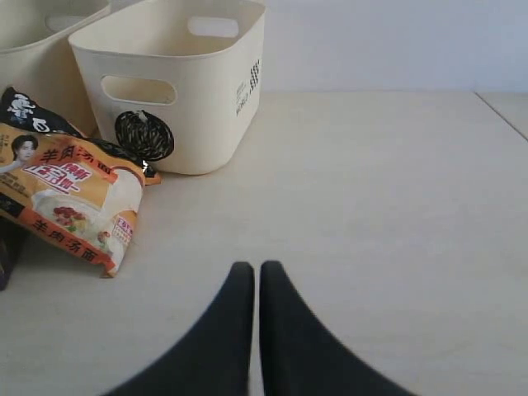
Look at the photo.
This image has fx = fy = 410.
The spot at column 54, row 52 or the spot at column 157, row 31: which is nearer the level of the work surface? The spot at column 157, row 31
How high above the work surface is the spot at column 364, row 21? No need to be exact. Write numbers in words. Eleven centimetres
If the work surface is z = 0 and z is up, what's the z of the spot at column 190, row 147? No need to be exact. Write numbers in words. Four centimetres
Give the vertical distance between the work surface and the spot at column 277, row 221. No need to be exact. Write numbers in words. Zero centimetres
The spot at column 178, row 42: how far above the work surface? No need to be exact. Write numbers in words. Eight centimetres
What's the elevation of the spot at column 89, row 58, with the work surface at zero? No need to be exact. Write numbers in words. Thirteen centimetres
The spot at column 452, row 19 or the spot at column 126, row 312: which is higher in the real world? The spot at column 452, row 19
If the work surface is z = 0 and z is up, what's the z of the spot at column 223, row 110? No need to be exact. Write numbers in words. Eight centimetres
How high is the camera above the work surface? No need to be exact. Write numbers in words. Twenty-seven centimetres
